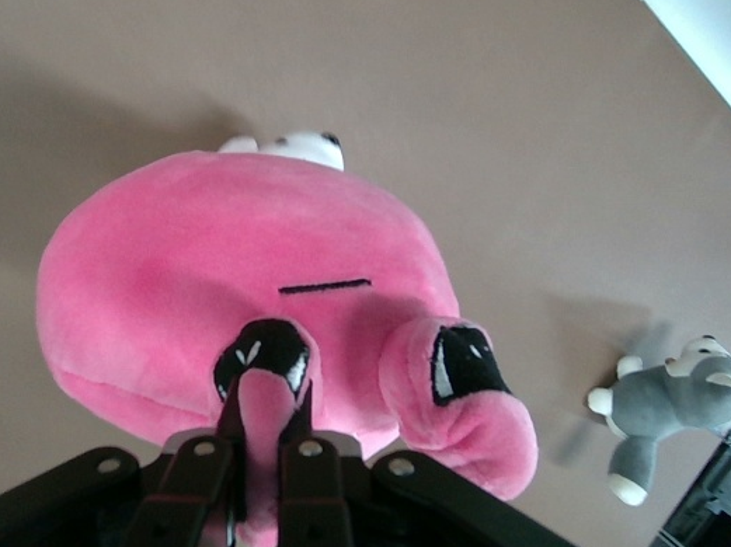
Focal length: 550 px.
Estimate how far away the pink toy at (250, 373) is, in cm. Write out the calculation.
True size ≈ 12.6 cm
Opposite edges: (138, 435), (444, 267)
Apparent size = √((444 - 138)² + (435 - 267)²) = 349 px
Depth = focal length × true size / apparent size = 550 × 12.6 / 349 = 19.9 cm
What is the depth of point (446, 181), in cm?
63.7
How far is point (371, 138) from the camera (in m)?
0.585
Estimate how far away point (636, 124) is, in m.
0.722
